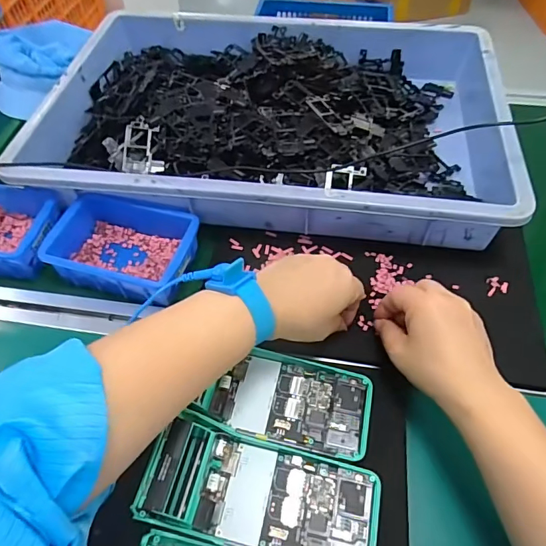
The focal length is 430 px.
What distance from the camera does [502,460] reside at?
292 mm

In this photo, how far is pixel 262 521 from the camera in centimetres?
32.7

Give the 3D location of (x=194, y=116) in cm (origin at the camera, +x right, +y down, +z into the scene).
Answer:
(-9.2, -18.3, 50.3)

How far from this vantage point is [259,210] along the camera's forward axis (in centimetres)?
48.0

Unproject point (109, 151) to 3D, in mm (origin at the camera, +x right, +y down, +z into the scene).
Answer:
(-187, -139, 493)

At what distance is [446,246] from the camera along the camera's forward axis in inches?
18.41

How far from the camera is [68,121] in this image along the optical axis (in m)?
0.548

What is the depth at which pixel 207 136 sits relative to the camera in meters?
0.494

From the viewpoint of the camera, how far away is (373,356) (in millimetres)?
419

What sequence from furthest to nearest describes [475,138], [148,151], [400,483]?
[475,138]
[148,151]
[400,483]

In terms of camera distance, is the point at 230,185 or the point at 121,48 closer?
the point at 230,185

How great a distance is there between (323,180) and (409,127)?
169 millimetres

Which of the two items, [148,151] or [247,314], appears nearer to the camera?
[247,314]

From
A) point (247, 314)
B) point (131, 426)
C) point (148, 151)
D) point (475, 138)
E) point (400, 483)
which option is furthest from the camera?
point (475, 138)

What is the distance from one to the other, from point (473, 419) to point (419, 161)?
1.079 feet

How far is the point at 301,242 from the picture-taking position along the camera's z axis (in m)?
0.492

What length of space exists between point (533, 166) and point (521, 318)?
45.8cm

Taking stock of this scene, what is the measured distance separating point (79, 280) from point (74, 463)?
0.302 meters

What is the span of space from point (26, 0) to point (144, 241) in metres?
0.914

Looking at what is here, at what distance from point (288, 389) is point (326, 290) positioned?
9.8cm

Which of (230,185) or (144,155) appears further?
(144,155)

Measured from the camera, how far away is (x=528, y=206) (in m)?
0.407

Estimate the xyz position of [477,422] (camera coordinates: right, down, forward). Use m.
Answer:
(0.144, 0.105, 0.306)
